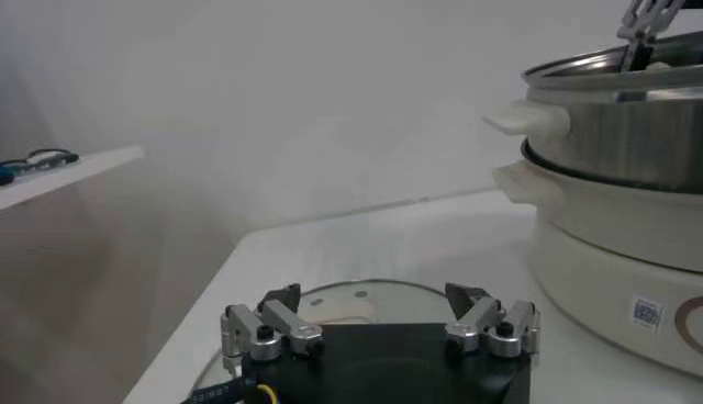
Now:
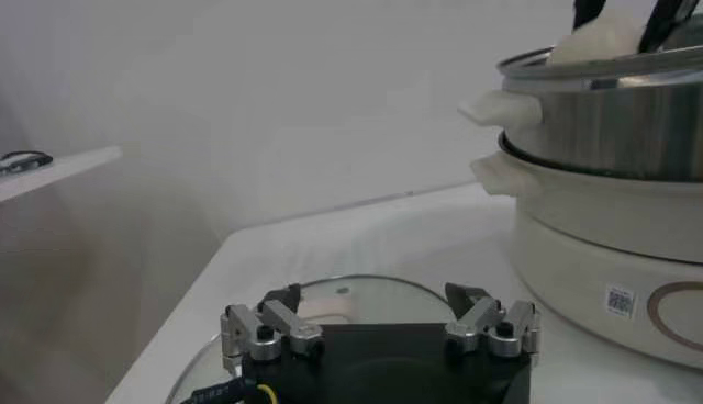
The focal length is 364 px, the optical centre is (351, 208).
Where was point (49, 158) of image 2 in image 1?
[76, 156]
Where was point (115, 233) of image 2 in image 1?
[133, 232]
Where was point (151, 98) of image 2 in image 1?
[171, 100]
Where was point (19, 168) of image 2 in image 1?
[47, 165]
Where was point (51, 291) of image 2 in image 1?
[68, 287]
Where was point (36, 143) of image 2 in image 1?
[61, 140]
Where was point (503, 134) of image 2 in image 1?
[526, 143]
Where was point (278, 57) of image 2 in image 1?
[297, 62]
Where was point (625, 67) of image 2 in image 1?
[655, 80]
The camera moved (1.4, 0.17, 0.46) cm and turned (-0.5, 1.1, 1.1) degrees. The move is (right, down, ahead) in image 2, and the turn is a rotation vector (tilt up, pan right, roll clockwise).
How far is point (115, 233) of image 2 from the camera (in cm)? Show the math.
Match in image 1: (133, 232)
Lens distortion: small
Corrected for the turn = (133, 232) rotated by (0.5, -1.1, -1.1) degrees = (124, 233)
Shift in x = 124 − 115 = 9 px, too small to triangulate
Depth by eye ≈ 73.0 cm
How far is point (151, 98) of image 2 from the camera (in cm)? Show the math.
Match in image 1: (171, 100)
Lens distortion: small
Corrected for the turn = (171, 100) rotated by (0.5, -1.1, -1.1) degrees = (160, 99)
Shift in x = 160 − 151 = 9 px, too small to triangulate
Depth by eye ≈ 62.6 cm
